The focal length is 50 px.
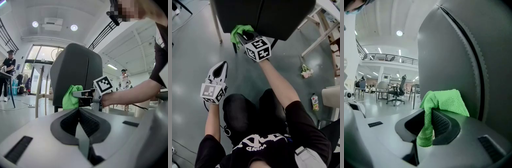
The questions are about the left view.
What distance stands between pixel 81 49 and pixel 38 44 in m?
5.72

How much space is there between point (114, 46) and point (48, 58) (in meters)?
4.53

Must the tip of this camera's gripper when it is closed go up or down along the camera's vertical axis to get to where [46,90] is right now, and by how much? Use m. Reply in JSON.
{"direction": "down", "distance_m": 0.065}

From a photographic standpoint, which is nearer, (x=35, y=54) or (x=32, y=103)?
(x=32, y=103)

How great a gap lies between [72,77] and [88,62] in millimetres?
149

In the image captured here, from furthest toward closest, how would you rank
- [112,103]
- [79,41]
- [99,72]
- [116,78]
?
[116,78] > [79,41] > [99,72] > [112,103]

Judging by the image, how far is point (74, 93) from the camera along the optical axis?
234 mm

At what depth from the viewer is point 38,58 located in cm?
271.3

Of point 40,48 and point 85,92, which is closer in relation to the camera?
point 85,92

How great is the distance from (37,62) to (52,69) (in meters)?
4.30

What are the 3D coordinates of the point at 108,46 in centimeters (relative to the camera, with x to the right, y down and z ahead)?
(110.6, -161.4, 181.2)

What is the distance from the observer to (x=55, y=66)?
0.25 m

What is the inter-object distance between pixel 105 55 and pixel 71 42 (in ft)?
10.79

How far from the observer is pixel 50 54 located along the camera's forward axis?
10.581 feet

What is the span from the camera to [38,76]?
263.4 cm

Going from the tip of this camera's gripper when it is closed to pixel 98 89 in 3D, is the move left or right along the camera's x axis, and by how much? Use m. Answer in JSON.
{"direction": "right", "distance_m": 0.063}

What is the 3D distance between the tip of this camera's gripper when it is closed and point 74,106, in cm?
13.7

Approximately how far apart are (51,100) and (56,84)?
2.49 metres

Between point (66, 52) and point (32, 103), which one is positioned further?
point (32, 103)

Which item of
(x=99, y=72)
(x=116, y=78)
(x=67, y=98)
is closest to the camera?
(x=67, y=98)

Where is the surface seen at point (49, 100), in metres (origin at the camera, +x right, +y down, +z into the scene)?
(-1.626, 0.800, 1.924)

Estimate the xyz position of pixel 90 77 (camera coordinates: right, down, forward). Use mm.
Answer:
(43, -43, 334)

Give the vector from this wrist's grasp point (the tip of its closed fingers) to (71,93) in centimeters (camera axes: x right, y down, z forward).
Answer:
(-5.4, -0.4, 13.7)

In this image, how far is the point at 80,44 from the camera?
3891 mm

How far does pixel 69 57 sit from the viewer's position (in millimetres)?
252

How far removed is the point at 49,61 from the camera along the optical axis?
3085mm

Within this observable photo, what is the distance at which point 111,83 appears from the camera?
0.19 m
